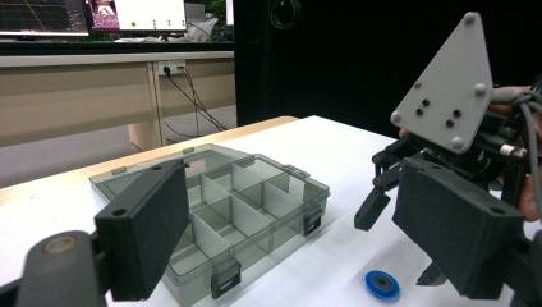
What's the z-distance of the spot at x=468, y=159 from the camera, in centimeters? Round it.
20 centimeters, roughly.

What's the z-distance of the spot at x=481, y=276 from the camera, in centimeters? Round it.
7 centimeters, roughly.

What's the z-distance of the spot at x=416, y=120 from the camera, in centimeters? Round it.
19 centimeters, roughly.

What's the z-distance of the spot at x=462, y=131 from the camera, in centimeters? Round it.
17 centimeters, roughly.

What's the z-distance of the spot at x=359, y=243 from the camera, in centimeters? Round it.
31 centimeters, roughly.

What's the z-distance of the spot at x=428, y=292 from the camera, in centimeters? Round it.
25 centimeters, roughly.

